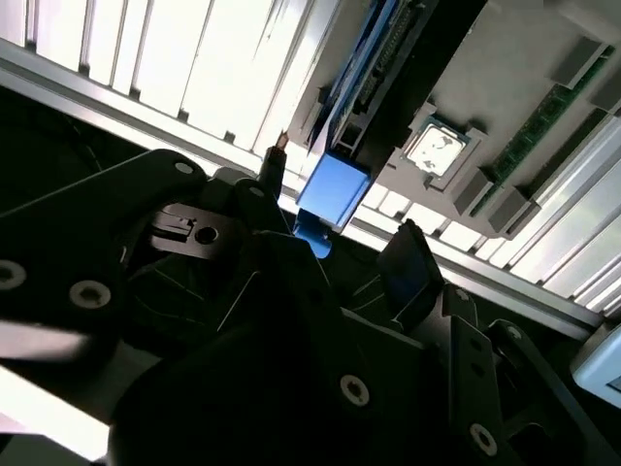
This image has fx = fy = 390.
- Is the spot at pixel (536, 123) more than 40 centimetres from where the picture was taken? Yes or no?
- no
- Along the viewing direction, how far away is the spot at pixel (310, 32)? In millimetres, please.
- Looks like 266 millimetres.
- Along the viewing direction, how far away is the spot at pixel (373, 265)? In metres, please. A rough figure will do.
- I'd estimate 1.41 metres.
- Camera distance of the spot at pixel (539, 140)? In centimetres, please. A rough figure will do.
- Roughly 26 centimetres from the viewpoint.
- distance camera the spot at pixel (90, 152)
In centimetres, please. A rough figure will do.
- It's about 123 centimetres away.
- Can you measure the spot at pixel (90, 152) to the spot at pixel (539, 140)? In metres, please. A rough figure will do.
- About 1.31 metres apart.
